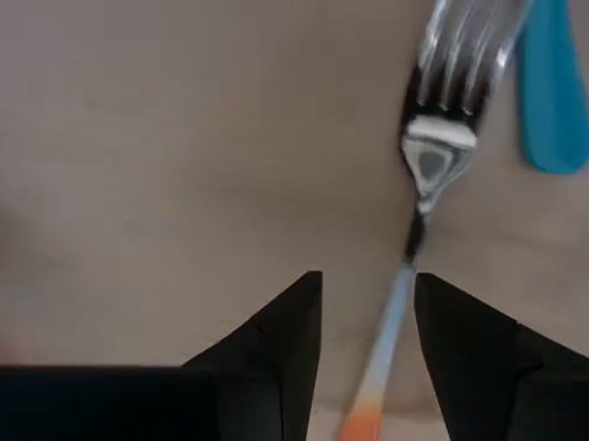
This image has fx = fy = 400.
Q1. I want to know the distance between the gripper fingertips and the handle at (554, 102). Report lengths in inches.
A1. About 2.7 in.

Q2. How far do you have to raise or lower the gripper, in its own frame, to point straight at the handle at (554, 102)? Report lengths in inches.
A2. Up by 2.0 in.

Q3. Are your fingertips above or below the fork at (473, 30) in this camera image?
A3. Below.

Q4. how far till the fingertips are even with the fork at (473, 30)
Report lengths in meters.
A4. About 0.014 m.

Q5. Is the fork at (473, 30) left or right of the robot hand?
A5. Right.

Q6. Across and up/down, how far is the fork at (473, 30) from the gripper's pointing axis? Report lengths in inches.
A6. Right by 0.9 in; up by 2.7 in.

